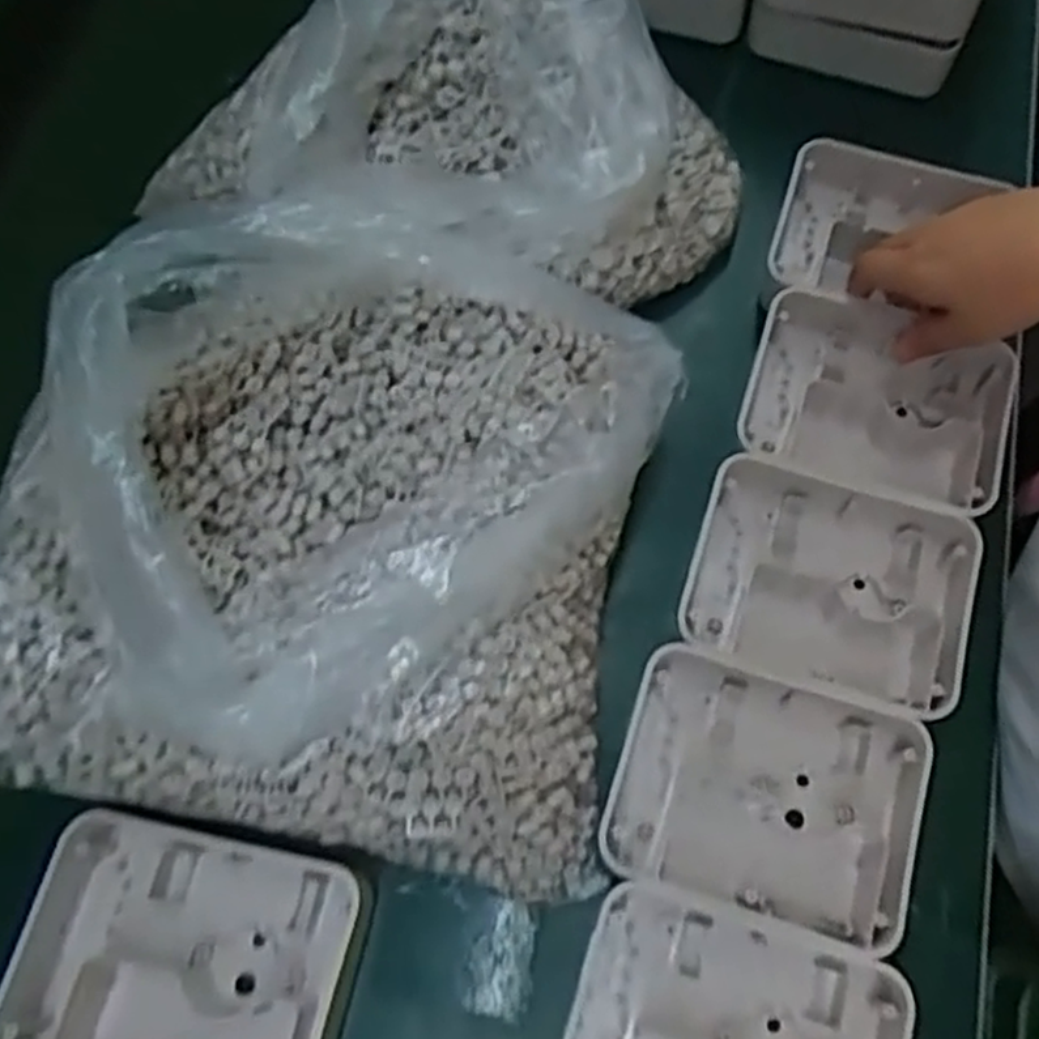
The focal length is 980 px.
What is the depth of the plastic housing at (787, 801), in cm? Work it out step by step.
Edge pixels: (622, 752), (916, 845)
True size ≈ 13.8 cm
Size in pixels = sqrt((916 - 622)^2 + (845 - 752)^2) = 308 px
Depth = focal length * true size / size in pixels = 980 * 13.8 / 308 = 43.9 cm
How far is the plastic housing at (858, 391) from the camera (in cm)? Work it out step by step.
Edge pixels: (753, 363), (1011, 433)
True size ≈ 13.8 cm
Size in pixels = sqrt((1011 - 753)^2 + (433 - 363)^2) = 267 px
Depth = focal length * true size / size in pixels = 980 * 13.8 / 267 = 50.7 cm
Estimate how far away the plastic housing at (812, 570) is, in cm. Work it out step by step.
Edge pixels: (696, 547), (970, 626)
True size ≈ 13.7 cm
Size in pixels = sqrt((970 - 696)^2 + (626 - 547)^2) = 285 px
Depth = focal length * true size / size in pixels = 980 * 13.7 / 285 = 47.1 cm
